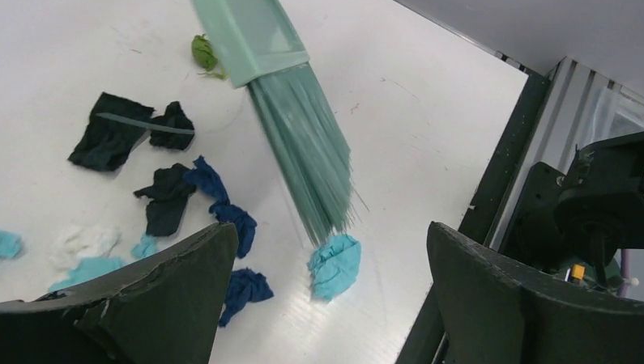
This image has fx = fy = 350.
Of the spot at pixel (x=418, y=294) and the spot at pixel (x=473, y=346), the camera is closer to the spot at pixel (x=473, y=346).
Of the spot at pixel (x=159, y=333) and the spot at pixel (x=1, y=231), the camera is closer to the spot at pixel (x=159, y=333).
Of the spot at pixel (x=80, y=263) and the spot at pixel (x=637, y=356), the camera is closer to the spot at pixel (x=637, y=356).
